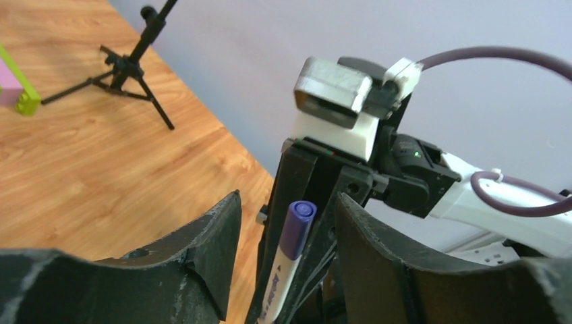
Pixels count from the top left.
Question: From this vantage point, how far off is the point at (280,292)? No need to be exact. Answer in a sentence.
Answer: The point at (280,292) sits about 16 centimeters away.

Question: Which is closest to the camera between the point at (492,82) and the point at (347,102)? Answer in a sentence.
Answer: It's the point at (347,102).

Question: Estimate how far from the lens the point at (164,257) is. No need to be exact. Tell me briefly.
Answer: Somewhere near 7 centimeters.

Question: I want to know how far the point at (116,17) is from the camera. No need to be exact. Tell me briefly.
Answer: About 60 centimeters.

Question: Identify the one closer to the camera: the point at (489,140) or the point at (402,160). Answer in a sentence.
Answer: The point at (402,160) is nearer the lens.

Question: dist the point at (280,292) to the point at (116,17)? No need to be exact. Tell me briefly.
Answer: Looks like 68 centimeters.

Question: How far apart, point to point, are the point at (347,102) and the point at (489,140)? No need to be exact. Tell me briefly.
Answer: Best guess: 55 centimeters.

